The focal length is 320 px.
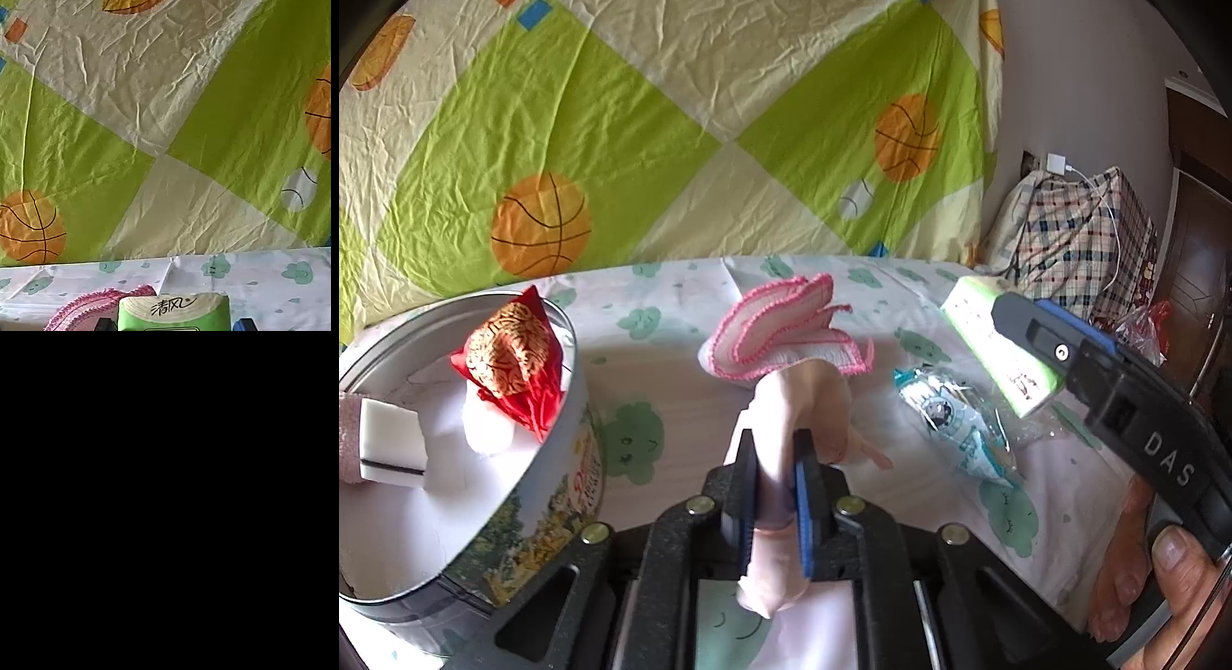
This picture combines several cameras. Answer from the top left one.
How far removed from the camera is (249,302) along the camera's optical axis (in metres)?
0.33

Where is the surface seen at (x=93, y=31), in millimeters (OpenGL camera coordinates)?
(-110, 214, -465)

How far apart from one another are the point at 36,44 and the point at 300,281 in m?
0.53

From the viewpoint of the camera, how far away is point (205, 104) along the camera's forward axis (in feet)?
1.52

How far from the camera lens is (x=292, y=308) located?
0.983ft

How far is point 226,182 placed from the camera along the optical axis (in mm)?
489

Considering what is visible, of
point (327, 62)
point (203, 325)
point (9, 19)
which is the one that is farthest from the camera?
point (9, 19)

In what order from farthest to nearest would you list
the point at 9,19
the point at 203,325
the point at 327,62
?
1. the point at 9,19
2. the point at 327,62
3. the point at 203,325

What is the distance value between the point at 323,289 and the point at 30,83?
0.52 metres

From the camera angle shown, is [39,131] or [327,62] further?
[39,131]

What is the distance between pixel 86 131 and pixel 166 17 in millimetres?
211

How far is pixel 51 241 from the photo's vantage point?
1.718 feet

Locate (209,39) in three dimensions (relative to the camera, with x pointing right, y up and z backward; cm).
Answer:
(6.2, 19.0, -45.0)

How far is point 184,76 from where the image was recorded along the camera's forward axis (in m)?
0.46

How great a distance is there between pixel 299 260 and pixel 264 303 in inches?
5.34

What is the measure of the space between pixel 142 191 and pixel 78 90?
18.7cm

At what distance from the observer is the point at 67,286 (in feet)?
1.47

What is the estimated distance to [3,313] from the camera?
0.37 metres

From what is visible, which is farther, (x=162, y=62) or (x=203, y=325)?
(x=162, y=62)

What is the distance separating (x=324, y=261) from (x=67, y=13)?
546 millimetres

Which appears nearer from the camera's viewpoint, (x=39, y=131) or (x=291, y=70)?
(x=291, y=70)

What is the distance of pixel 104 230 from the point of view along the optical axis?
1.693 feet

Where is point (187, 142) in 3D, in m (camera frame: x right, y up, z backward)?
(0.031, 0.034, -0.478)
